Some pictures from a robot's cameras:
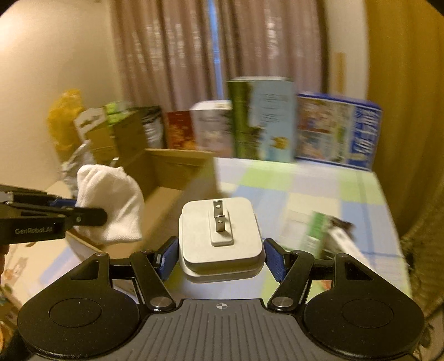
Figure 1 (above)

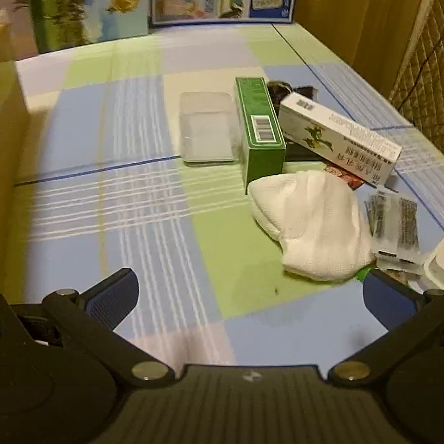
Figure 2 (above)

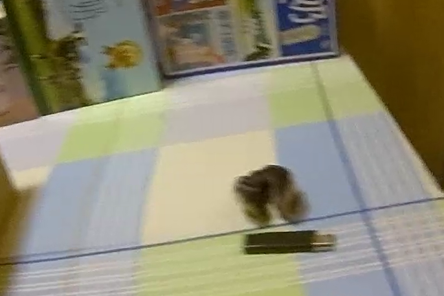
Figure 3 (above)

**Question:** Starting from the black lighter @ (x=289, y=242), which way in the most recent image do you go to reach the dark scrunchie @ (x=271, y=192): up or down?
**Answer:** up

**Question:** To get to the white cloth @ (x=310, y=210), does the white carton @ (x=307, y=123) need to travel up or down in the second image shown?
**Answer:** down

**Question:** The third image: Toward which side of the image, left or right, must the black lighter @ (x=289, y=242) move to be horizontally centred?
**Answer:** left

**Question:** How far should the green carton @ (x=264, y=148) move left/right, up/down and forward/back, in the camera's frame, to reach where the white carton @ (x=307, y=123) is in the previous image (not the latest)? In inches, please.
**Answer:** right: 1.8, then up: 1.2, then forward: 2.2

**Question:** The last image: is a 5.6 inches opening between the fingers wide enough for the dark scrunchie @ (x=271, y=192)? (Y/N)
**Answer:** Y.

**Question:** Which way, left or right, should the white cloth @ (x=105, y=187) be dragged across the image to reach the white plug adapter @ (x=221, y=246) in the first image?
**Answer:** right

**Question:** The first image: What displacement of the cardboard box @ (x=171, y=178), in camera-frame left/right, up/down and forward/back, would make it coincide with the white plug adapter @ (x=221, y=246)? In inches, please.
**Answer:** right: 5.5, then down: 2.8, then back: 18.3

